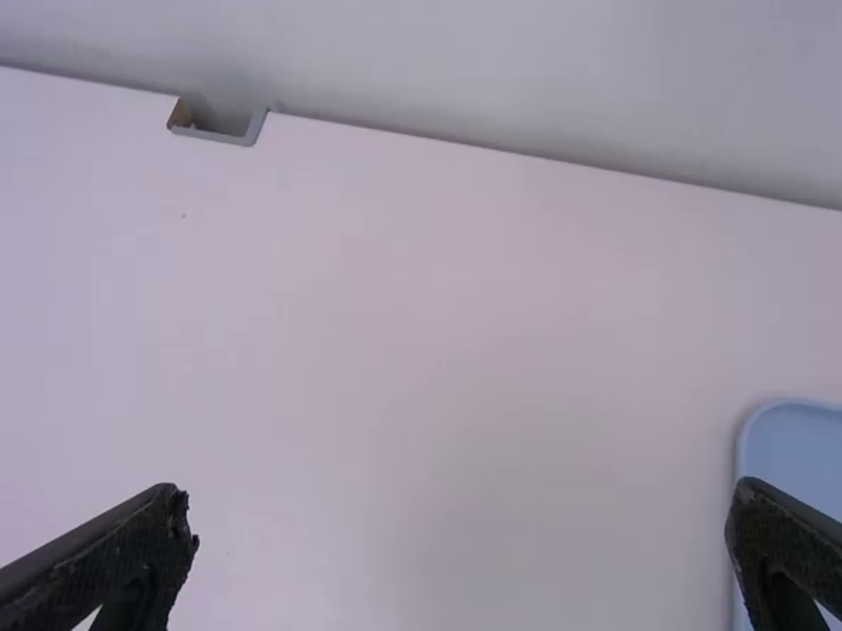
How big is the sideways gap from the hand to the blue tray at (x=834, y=452), and which way (mm)? Roughly is fine.
right by 208
How far must I push the gripper forward so the fingertips line up with the blue tray at (x=834, y=452) (mm)? Roughly is fine. Digits only.
170
